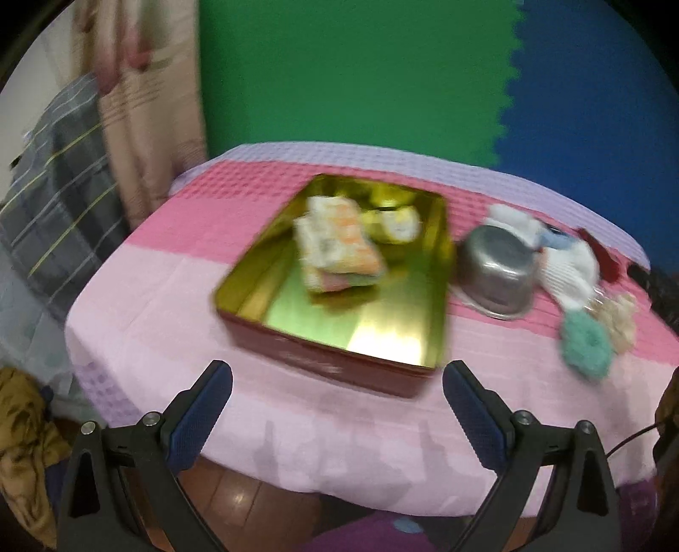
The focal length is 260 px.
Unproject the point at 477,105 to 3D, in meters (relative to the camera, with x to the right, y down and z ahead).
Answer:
(0.290, -0.385, 0.389)

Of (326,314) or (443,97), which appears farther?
(443,97)

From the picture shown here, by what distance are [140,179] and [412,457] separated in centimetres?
69.9

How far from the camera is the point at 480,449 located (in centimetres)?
6.7

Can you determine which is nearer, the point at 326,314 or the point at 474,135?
the point at 326,314

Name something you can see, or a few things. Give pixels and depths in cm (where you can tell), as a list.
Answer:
- tabletop (170, 306): 23.8 cm
- folded patterned cloth (340, 246): 23.0 cm
- open tin (272, 271): 26.4 cm
- teal fuzzy ring (588, 344)
- metal bowl (497, 271): 21.8 cm

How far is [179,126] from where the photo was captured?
47.3cm

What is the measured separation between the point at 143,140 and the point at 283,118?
1.123 ft

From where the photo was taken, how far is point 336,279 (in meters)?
0.234

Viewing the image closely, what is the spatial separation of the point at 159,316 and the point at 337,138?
0.528 m

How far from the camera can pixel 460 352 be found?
208 millimetres

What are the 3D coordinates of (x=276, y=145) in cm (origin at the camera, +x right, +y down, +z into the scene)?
(-15.0, -34.9, 55.4)

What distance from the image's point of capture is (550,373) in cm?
18.5

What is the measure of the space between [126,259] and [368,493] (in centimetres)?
40.9

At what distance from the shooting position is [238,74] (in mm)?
460

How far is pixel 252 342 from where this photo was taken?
0.644 feet

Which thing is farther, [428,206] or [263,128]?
[263,128]

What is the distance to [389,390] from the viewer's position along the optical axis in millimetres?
182
